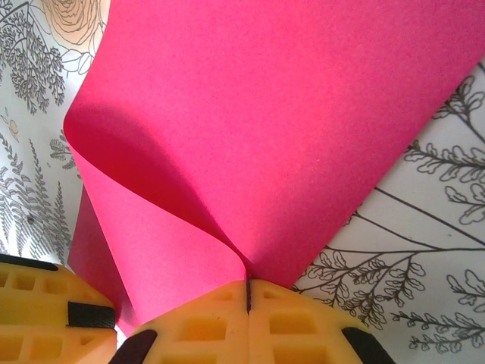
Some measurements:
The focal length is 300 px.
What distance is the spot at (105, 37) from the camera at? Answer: 9.5 cm
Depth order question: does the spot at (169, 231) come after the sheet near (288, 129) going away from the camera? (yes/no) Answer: Yes
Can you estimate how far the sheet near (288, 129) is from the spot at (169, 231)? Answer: 5.7 cm
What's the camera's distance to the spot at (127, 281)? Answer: 12.1 cm
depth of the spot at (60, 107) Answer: 12.5 cm
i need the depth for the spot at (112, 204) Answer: 11.4 cm
